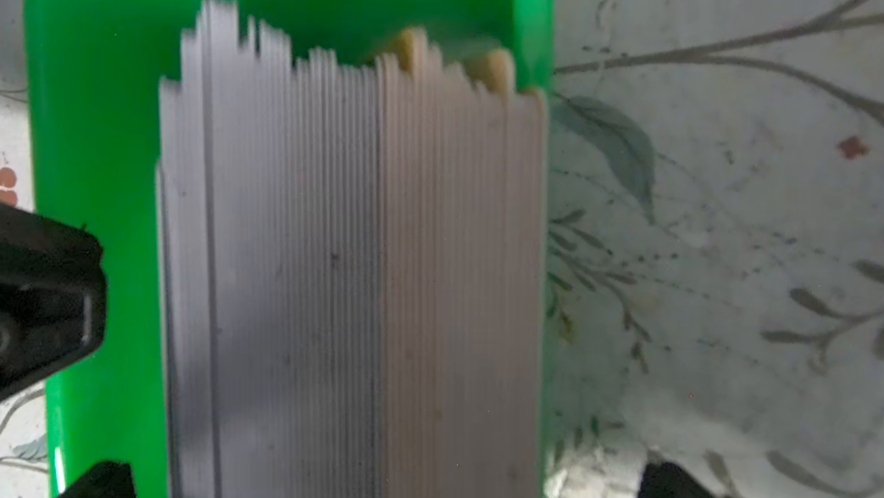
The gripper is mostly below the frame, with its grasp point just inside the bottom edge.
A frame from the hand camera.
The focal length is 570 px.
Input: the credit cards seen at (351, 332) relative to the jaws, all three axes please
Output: 0.4 centimeters left, 3.1 centimeters up and 0.2 centimeters forward in the gripper frame.
